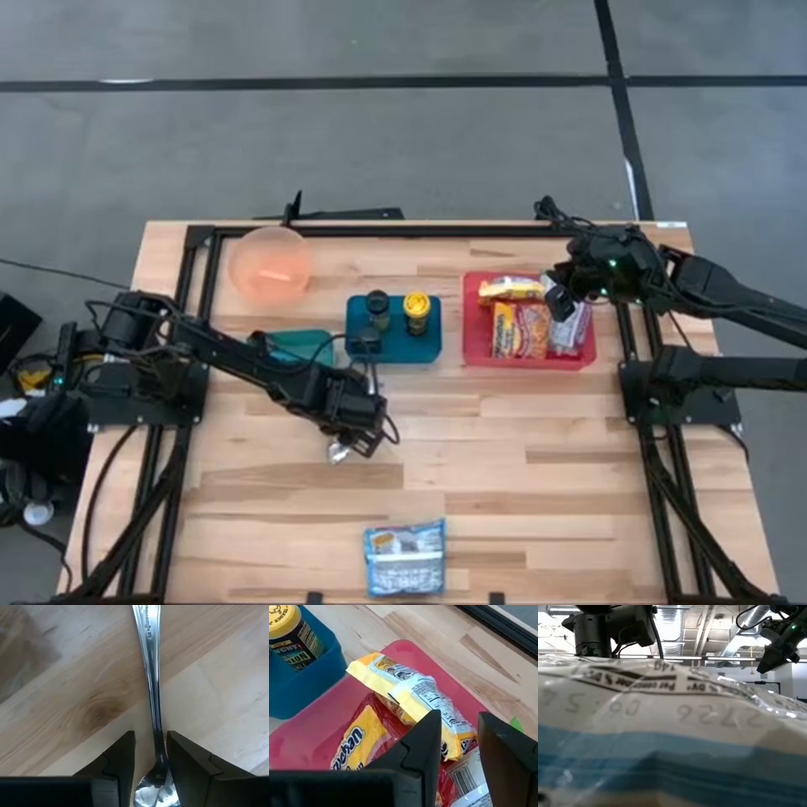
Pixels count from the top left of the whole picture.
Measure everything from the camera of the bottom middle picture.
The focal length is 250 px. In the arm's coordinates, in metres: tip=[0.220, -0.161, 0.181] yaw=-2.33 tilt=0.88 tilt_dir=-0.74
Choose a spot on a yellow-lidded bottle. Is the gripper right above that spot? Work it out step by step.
Yellow-lidded bottle: pixel (277, 624)
Going straight down, the gripper lands at: (455, 761)
Error right in the picture ≈ -0.174 m
Error up in the picture ≈ 0.131 m
Picture right, in the arm's axes = (cos(yaw), sin(yaw)) = (cos(-2.33), sin(-2.33)) = (-0.688, -0.725)
Picture up, in the arm's axes = (-sin(yaw), cos(yaw)) = (0.725, -0.688)
Move = error right × picture right + error up × picture up = -0.174 × (-0.688, -0.725) + 0.131 × (0.725, -0.688) = (0.215, 0.036) m
Goal = tip + move = (0.220, -0.161) + (0.215, 0.036) = (0.435, -0.125) m
Distance to move = √(0.215² + 0.036²) = 0.218 m
Lined up (within 0.02 m)? 0.218 ≥ 0.02, so no
